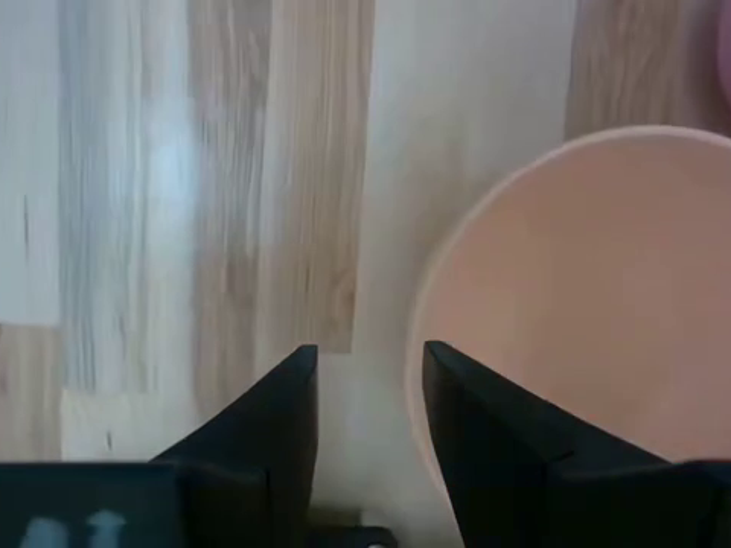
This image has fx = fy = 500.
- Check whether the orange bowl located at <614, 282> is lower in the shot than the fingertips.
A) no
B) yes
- A
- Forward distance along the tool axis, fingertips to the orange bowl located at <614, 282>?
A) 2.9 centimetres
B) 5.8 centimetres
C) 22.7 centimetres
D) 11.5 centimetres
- D
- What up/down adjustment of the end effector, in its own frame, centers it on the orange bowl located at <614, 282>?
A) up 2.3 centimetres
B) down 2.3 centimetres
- B
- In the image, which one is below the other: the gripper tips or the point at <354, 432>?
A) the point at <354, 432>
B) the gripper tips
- A
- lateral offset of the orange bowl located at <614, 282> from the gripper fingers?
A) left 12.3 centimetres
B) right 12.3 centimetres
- B
